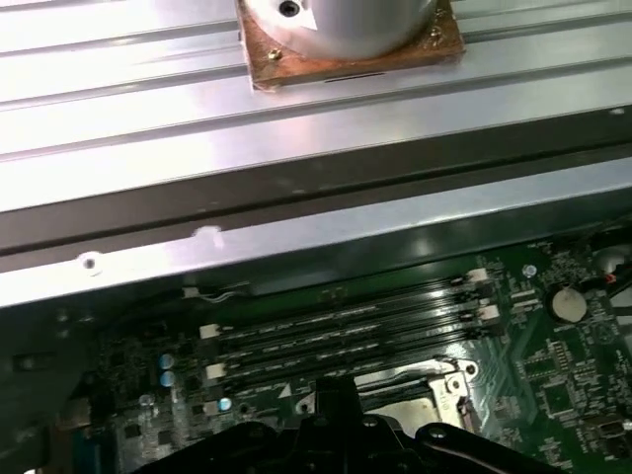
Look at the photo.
distance camera the case wall near (297,238)
(Unit: centimetres)
7.8cm
Find the depth of the spot at pixel (154,442). (Unit: centimetres)
20.2cm
Estimate how far from the lens the spot at pixel (131,235) is. (Unit: centimetres)
7.7cm
Measure the spot at pixel (162,387) to the case wall near (297,238), straight line. (Unit: centimetres)
17.1cm
Depth ordering question: the spot at pixel (414,148) in front of the spot at pixel (244,103) relative to the camera?
Yes
Depth reading at the spot at pixel (159,445), in centimetres?
20.2cm
distance the spot at pixel (414,148) and the spot at pixel (159,445)
(Unit: centimetres)
20.1cm
